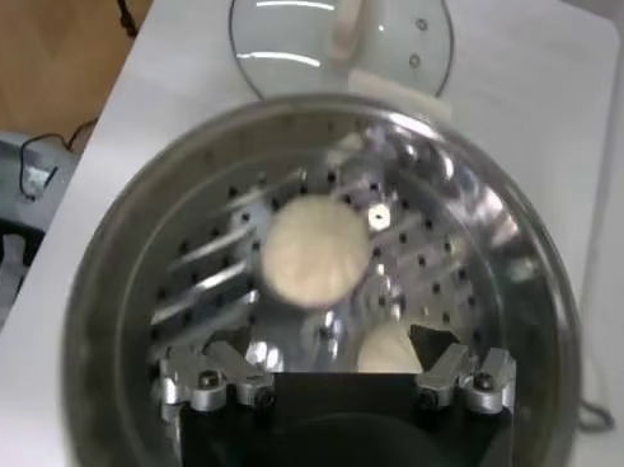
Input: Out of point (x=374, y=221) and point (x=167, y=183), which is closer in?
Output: point (x=167, y=183)
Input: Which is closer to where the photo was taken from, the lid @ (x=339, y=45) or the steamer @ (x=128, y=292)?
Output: the steamer
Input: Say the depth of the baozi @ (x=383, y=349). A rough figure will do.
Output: 11 inches
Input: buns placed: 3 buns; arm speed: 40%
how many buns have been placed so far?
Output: 3 buns have been placed so far.
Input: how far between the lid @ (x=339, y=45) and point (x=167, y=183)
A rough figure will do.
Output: 13 inches
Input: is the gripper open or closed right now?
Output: it's open
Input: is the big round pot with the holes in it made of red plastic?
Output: no, it's shiny silver metal.
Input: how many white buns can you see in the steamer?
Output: there are two white buns in view.
